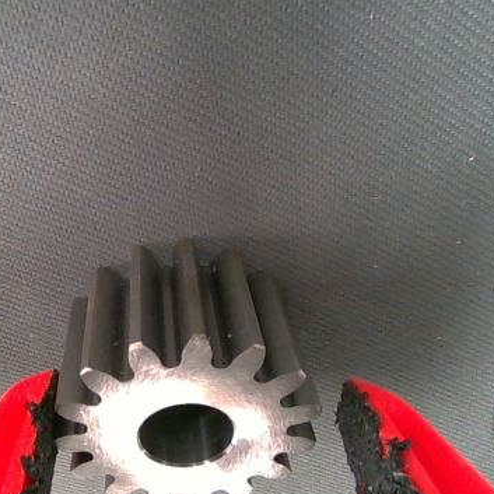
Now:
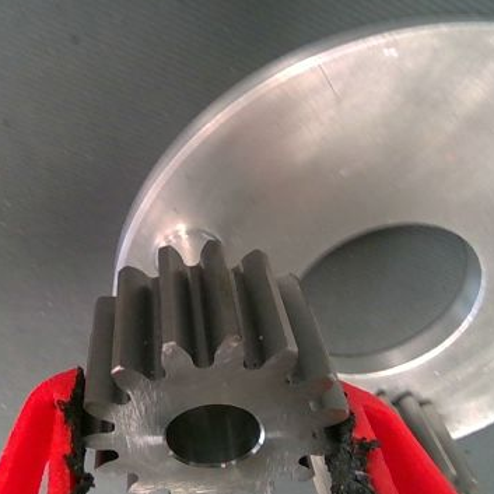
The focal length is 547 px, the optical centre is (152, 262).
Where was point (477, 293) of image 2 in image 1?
out of view
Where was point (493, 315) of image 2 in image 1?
out of view
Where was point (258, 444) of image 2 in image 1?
on the gripper
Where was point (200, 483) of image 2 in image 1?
moved
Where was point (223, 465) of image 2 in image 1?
moved
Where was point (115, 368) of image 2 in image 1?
on the gripper
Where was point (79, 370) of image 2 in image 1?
on the gripper
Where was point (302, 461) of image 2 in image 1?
on the gripper
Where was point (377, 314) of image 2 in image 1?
out of view
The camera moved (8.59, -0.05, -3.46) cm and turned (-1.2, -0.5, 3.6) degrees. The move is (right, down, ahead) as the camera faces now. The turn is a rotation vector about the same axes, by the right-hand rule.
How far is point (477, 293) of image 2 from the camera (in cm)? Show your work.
In image 1: out of view, so can't triangulate
Depth by eye ≈ 14.2 cm
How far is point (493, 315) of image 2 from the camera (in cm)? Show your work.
In image 1: out of view, so can't triangulate
Depth by eye ≈ 14.5 cm
